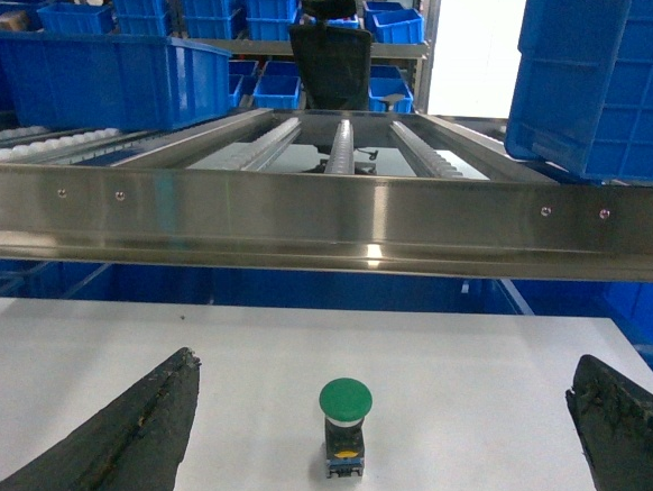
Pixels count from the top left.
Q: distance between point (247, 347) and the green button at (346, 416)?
19.5 cm
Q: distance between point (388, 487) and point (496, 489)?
8.4 cm
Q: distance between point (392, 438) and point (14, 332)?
41.9 cm
